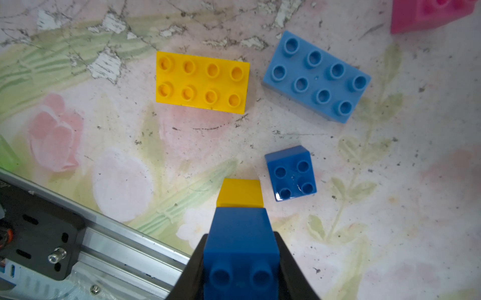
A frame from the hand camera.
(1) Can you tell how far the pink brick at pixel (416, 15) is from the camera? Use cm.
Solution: 10.0 centimeters.
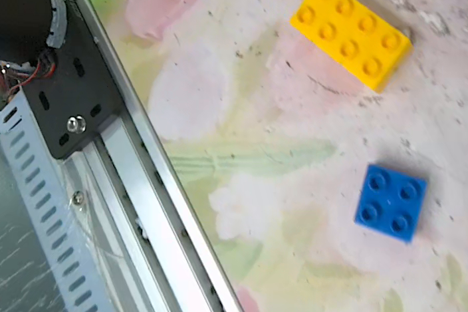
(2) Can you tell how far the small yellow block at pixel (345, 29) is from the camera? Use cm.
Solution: 24.8 centimeters.
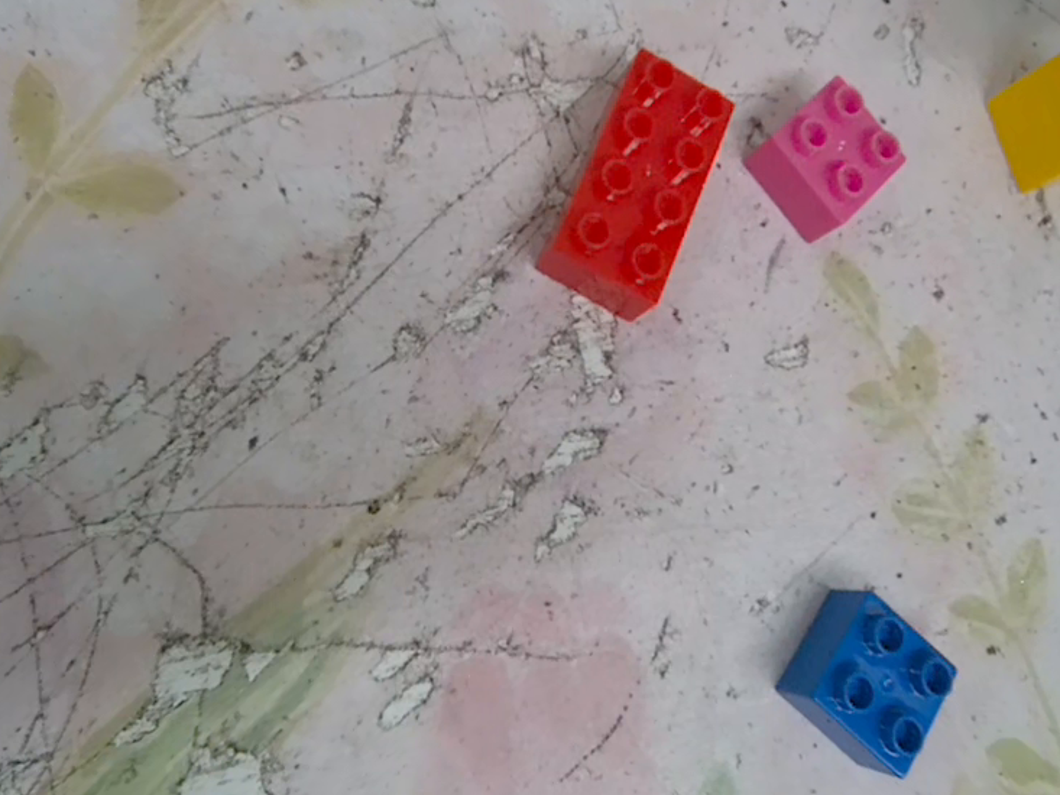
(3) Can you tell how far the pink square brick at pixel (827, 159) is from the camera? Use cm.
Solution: 28.0 centimeters.
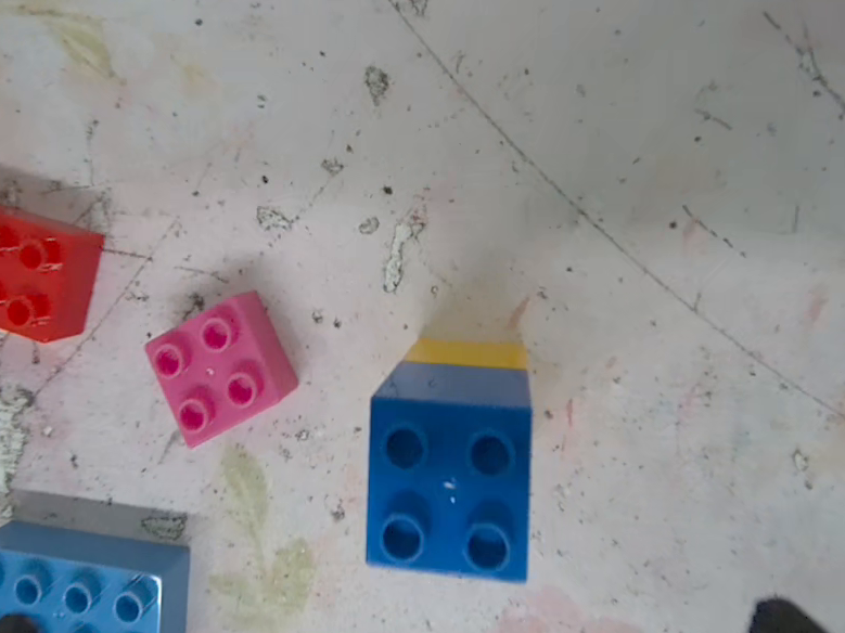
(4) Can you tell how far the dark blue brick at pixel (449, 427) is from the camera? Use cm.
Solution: 14.0 centimeters.
